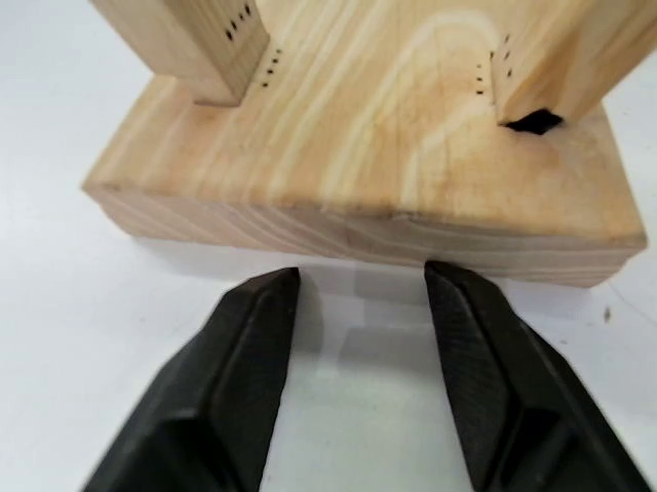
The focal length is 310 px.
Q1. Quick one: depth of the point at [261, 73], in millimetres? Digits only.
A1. 105

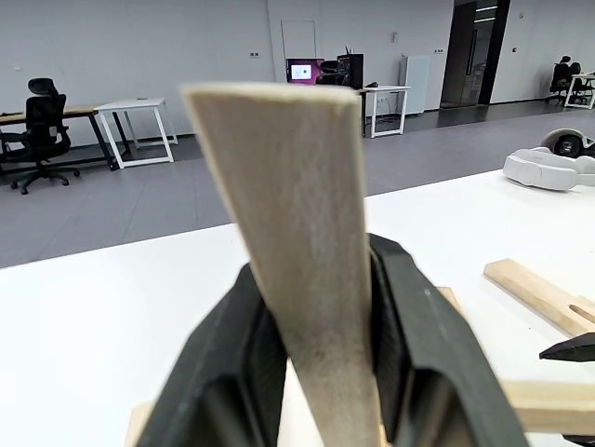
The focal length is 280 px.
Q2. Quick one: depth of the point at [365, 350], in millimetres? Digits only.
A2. 70

